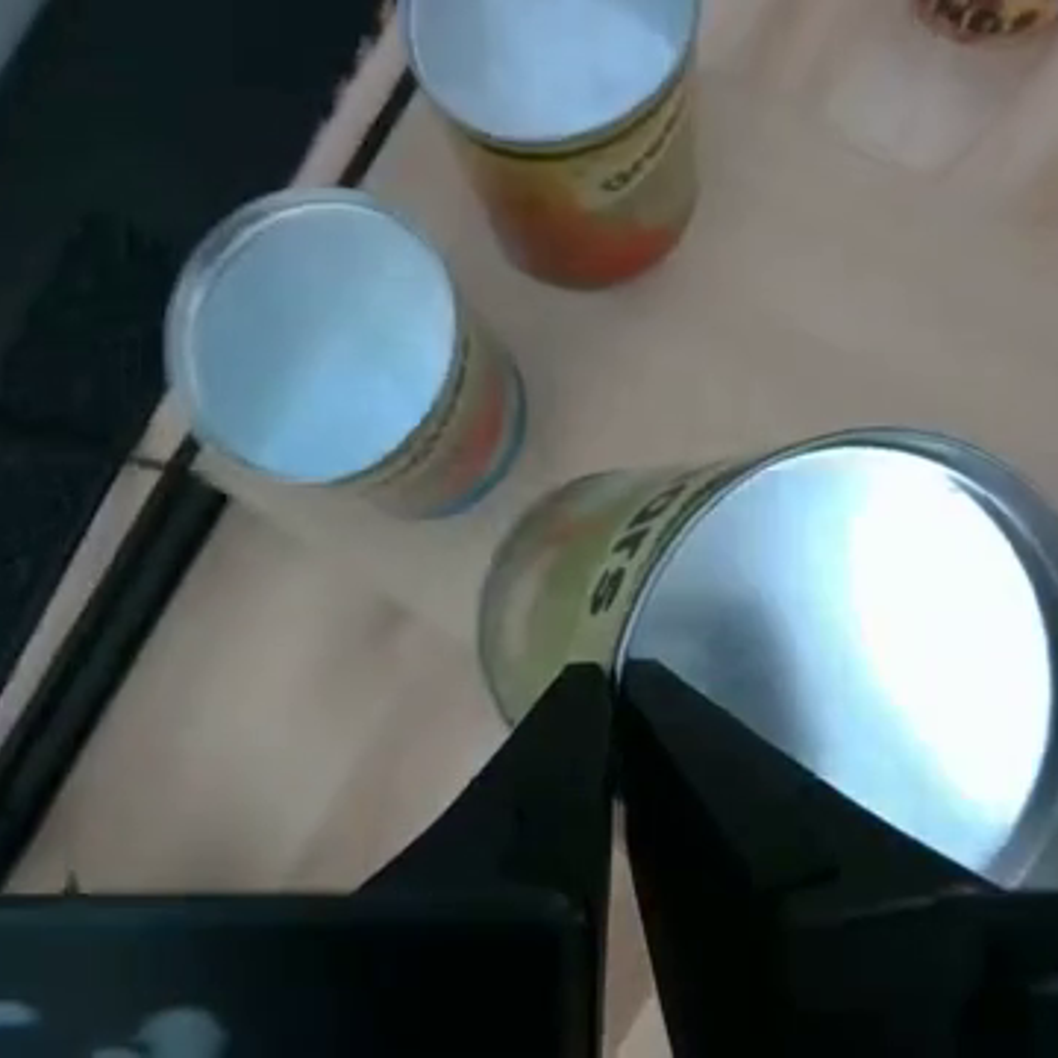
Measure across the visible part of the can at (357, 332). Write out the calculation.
Real size ~ 6.4 cm
Endpoints: (313, 487), (391, 213)
Size in the image = sqrt((391 - 313)**2 + (487 - 213)**2) = 285 px
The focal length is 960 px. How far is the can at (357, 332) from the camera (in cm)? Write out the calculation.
Depth = focal length * real size / size in the image = 960 * 6.4 / 285 = 21.6 cm
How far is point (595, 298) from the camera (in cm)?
30.2
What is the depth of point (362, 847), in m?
0.348
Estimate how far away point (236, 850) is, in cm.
35.5
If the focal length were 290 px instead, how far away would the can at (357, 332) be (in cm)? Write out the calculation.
Depth = focal length * real size / size in the image = 290 * 6.4 / 285 = 6.5 cm
